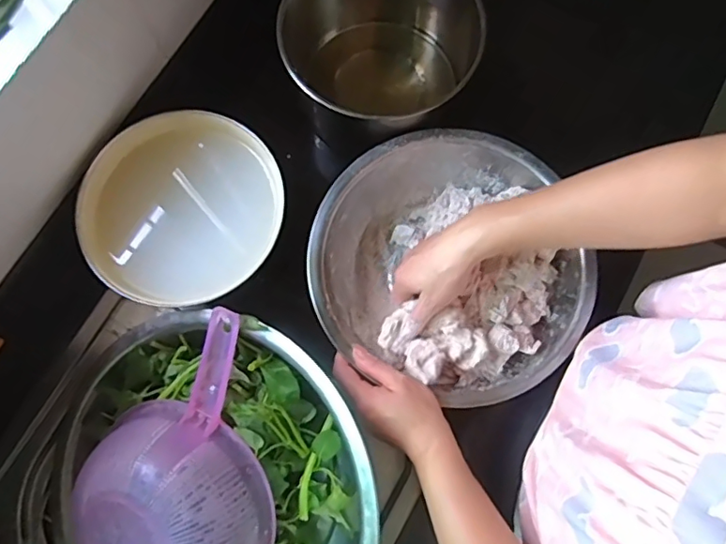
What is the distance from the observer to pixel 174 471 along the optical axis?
488 mm

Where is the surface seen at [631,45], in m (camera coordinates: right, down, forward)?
(0.392, -0.330, 0.806)

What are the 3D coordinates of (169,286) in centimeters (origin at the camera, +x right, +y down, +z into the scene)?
(-21.0, 1.6, 59.8)

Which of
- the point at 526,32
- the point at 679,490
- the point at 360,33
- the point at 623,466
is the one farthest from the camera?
the point at 526,32

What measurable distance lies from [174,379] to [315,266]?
0.607ft

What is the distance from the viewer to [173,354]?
571 millimetres

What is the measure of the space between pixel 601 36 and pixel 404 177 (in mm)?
419

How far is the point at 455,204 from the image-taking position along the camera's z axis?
620mm

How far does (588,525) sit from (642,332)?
0.543 feet

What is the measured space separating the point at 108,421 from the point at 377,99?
47.8 centimetres

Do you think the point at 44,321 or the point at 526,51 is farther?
the point at 526,51

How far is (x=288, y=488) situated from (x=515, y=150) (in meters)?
0.418

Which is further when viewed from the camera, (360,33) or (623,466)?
(360,33)

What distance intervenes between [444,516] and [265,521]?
0.586 feet

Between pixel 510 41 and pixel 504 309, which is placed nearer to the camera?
pixel 504 309

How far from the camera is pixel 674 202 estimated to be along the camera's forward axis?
39.9 cm

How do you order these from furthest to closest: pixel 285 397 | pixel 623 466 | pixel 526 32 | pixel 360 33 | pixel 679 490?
pixel 526 32 > pixel 360 33 > pixel 285 397 > pixel 623 466 > pixel 679 490

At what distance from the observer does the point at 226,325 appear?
0.511 meters

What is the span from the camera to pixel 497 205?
46.5cm

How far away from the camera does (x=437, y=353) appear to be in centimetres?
52.7

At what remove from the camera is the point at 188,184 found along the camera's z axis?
0.586 m

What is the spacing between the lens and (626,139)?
91.0 cm

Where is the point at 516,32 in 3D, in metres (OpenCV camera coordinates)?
(0.234, -0.365, 0.842)
